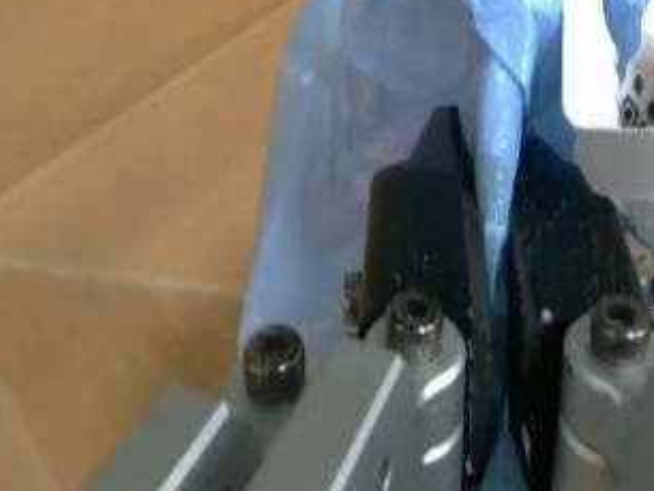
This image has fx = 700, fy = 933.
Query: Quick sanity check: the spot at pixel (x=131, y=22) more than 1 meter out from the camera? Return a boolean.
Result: False
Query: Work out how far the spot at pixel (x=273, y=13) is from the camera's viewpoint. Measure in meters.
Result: About 0.58 meters.
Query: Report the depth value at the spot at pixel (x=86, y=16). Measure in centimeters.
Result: About 56 centimeters.
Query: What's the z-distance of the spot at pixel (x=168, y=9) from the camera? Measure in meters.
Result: About 0.57 meters.
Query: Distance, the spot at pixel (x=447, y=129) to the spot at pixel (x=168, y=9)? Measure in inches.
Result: About 19 inches.
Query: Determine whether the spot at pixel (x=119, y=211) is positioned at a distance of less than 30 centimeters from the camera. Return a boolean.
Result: False
